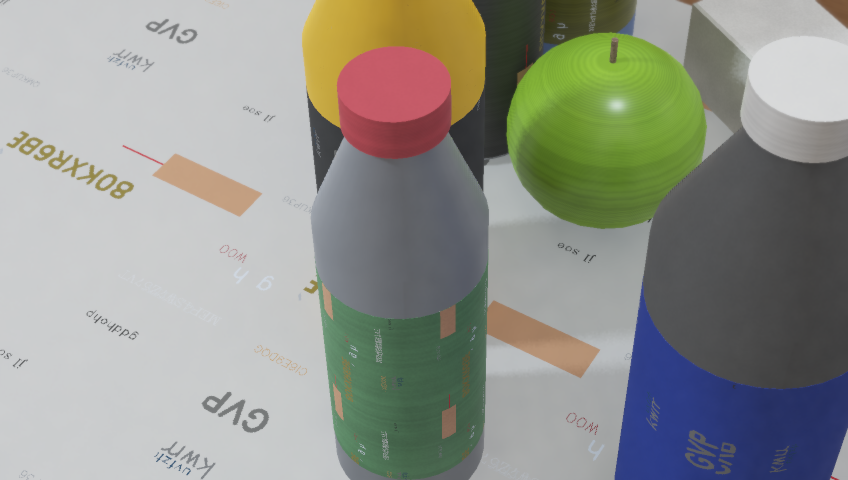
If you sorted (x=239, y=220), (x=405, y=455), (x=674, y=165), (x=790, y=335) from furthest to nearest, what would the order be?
(x=239, y=220)
(x=674, y=165)
(x=405, y=455)
(x=790, y=335)

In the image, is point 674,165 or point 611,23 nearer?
point 674,165

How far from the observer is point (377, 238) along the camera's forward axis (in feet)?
1.28

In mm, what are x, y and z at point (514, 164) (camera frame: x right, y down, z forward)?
(34, -29, 546)

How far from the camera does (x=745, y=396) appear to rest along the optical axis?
1.225ft

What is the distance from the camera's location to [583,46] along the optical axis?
53.3cm

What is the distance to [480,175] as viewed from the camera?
1.589 ft

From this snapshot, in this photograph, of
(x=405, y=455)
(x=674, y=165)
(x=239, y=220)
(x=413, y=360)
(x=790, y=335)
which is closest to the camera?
(x=790, y=335)

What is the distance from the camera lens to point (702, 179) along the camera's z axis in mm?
363

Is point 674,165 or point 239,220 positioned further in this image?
point 239,220

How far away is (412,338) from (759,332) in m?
0.10

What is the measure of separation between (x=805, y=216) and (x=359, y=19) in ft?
0.49

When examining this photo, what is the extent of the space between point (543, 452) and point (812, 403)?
0.445ft

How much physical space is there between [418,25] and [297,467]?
16.2 centimetres

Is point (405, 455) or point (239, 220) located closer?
point (405, 455)

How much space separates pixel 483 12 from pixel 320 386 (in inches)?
5.86

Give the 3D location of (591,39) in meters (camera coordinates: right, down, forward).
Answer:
(0.063, -0.075, 0.537)

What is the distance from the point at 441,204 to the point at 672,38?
28.3cm

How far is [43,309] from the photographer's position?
54.1cm

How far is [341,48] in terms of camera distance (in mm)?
430

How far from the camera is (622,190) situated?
52.1 centimetres

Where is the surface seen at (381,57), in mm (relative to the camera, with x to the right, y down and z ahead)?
(-11, -49, 384)

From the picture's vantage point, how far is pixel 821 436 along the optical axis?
0.39 metres
